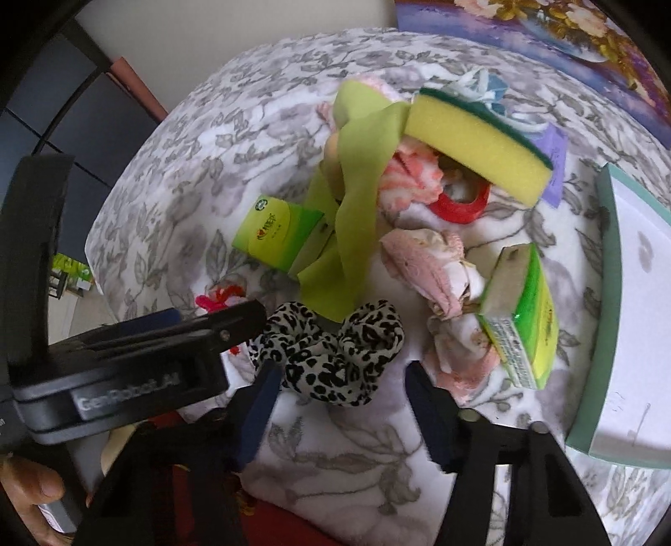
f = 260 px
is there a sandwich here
no
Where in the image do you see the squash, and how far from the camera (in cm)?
can't see any squash
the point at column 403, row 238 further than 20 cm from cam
no
